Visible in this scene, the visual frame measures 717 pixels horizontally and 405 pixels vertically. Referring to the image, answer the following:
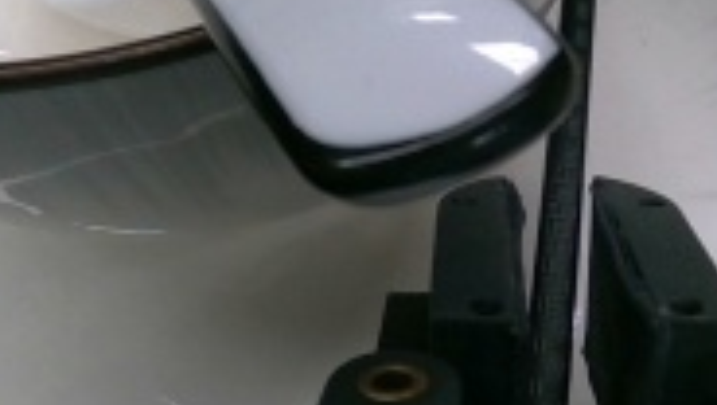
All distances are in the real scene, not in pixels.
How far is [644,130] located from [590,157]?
0.011 m

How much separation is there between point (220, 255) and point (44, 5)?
0.047m

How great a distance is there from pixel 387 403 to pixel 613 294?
0.028 meters

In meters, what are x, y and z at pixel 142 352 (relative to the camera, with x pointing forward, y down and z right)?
(0.134, 0.023, -0.032)

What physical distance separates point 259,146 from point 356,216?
5.4 centimetres

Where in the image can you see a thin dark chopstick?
(547, 321)

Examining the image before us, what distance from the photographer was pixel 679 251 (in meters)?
0.080

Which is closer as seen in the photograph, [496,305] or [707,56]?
[496,305]

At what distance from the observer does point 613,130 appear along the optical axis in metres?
0.139

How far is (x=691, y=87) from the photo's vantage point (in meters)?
0.138

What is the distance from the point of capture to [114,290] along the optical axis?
140mm

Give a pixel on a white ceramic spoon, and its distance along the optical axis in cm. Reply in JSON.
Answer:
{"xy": [360, 44], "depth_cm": 5.1}

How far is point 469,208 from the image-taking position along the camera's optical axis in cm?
9.4

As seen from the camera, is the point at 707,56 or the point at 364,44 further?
the point at 707,56

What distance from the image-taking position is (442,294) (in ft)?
0.254

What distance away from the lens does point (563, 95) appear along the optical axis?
4.7 cm

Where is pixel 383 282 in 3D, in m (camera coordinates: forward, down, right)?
(0.133, 0.012, 0.004)

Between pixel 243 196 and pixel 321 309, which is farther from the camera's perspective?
pixel 321 309

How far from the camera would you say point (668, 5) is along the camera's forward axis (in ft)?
0.476
